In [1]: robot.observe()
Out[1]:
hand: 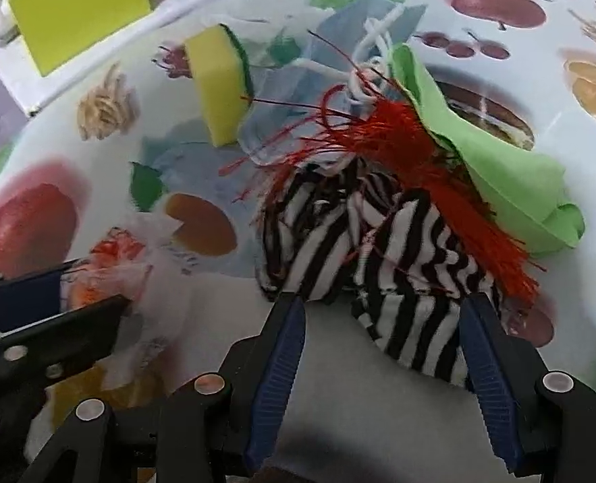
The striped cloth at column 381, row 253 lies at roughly 129 millimetres from the camera.
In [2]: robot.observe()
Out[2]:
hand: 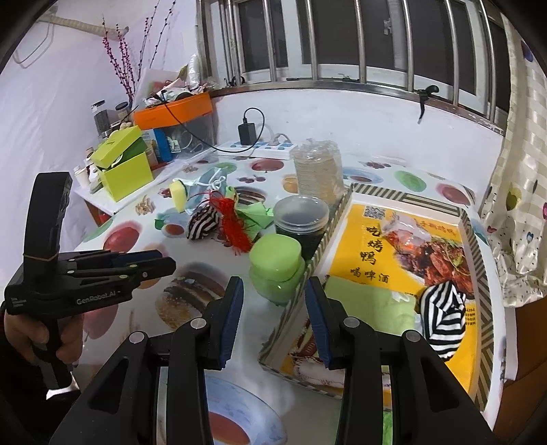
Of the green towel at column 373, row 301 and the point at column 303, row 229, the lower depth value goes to the green towel at column 373, row 301.
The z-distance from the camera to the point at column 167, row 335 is 72 millimetres.
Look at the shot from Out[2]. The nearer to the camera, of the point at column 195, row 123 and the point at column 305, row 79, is the point at column 305, row 79.
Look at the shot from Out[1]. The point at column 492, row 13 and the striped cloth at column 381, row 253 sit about 267 millimetres from each other.
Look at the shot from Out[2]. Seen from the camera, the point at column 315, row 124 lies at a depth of 572 millimetres.
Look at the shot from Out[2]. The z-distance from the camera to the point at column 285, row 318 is 179 millimetres.
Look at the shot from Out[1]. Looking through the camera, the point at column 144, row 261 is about 135 millimetres away.
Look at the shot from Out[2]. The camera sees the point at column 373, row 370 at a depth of 50 millimetres.
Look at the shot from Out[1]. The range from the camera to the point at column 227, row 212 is 197 millimetres.
